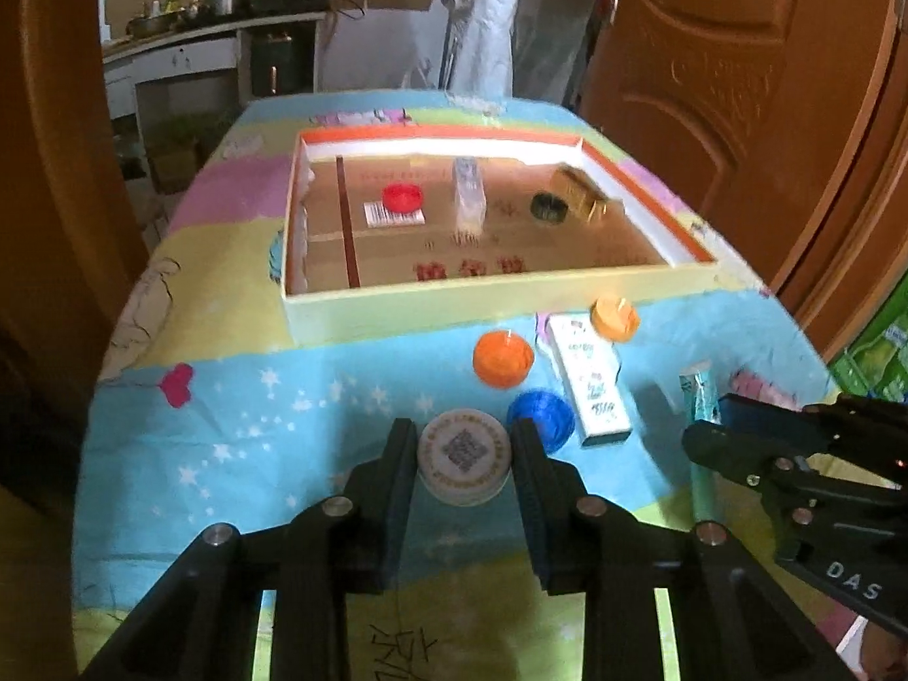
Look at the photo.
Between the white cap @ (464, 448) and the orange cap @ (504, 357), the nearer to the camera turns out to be the white cap.
